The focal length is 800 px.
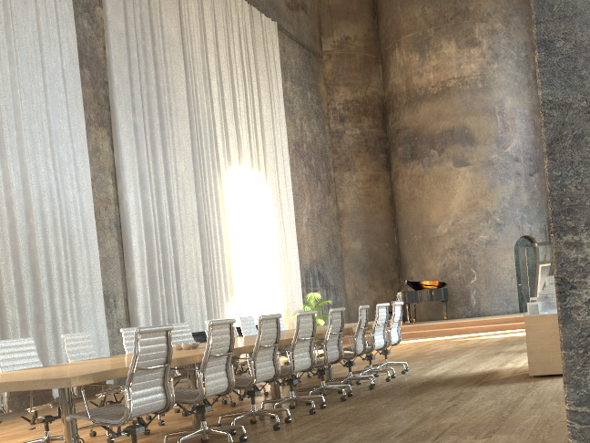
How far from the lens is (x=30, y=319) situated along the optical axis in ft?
39.1

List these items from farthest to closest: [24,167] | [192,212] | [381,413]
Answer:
[192,212] → [24,167] → [381,413]

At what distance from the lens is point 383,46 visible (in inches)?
1033

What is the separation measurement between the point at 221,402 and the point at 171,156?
770 cm

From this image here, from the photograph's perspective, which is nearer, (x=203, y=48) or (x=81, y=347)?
(x=81, y=347)

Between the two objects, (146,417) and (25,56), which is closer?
(146,417)

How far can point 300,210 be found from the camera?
73.9 ft

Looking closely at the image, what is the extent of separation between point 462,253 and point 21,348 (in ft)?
59.5

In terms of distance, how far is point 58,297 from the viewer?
12532mm

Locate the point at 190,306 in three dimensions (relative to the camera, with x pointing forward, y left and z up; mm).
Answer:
(16028, 2067, -1698)

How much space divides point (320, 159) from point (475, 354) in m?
12.2

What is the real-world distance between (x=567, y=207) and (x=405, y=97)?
2309 centimetres

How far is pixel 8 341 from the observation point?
6916 millimetres

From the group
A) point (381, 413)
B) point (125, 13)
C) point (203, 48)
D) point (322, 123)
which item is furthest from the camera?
point (322, 123)

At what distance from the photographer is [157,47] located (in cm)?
1626

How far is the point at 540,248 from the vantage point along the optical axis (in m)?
45.5

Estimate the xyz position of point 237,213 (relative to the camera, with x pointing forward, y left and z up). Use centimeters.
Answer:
(1841, 129, 15)

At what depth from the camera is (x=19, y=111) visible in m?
12.3

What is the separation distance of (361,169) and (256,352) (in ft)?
62.9

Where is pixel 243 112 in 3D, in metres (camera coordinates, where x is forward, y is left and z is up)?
(19.58, 1.19, 2.52)

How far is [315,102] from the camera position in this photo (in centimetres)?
2480

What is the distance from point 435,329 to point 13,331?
1276 cm

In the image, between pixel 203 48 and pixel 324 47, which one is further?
pixel 324 47
